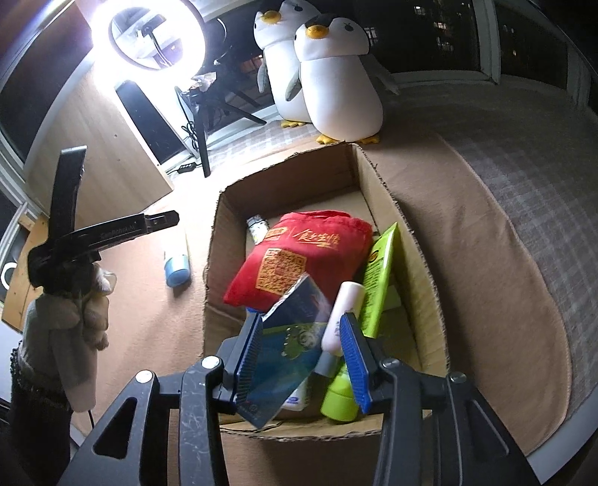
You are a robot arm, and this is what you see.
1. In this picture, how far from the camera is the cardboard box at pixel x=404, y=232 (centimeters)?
16.1 cm.
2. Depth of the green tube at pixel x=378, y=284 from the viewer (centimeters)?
15.9 cm.
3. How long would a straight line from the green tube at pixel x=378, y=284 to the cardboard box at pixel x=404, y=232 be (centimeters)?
4.5 cm.
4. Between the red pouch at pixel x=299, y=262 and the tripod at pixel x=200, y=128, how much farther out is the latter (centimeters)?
20.2 cm.
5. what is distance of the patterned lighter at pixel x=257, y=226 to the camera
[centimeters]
27.8 cm.
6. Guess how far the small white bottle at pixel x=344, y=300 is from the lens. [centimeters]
16.3 cm.
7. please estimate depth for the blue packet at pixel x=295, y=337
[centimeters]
15.1 cm.
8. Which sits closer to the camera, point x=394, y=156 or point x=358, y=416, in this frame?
Point x=358, y=416.
